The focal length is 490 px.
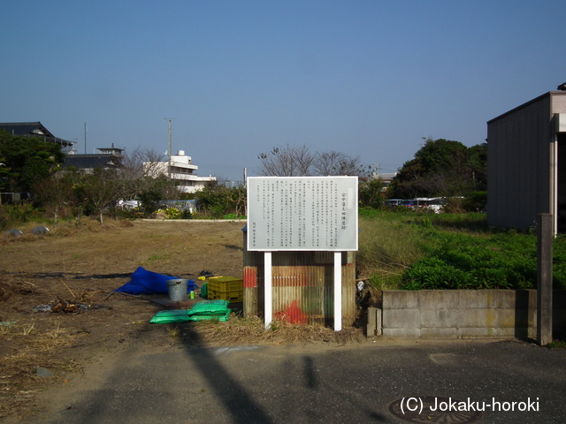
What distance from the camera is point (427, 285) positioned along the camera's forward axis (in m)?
5.89

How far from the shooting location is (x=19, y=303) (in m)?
7.70

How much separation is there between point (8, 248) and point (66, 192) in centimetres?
878

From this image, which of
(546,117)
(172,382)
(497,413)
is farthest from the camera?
(546,117)

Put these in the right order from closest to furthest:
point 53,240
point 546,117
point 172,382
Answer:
point 172,382 → point 546,117 → point 53,240

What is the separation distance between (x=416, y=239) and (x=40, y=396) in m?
7.24

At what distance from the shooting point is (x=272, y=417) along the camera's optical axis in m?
3.79

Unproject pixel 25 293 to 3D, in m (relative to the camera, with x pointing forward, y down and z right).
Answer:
(8.31, 1.40, -4.41)

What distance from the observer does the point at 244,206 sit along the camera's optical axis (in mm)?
29531

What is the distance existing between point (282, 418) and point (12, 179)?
28115mm

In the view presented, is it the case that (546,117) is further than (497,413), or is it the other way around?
(546,117)

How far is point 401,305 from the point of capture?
562 centimetres

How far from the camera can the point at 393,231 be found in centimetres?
1082

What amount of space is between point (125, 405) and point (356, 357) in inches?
92.4

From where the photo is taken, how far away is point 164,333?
6.09m

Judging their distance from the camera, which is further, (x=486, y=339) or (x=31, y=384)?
(x=486, y=339)

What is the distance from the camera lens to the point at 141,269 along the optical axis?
29.5ft

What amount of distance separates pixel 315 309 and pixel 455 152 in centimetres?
3913

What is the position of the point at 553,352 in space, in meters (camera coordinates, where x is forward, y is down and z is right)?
(5.08, 1.48, 2.83)

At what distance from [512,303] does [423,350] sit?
4.05ft

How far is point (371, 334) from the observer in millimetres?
5684

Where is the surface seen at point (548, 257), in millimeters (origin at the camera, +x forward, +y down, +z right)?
(5242, 492, 2870)

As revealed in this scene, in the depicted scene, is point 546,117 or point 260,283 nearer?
point 260,283
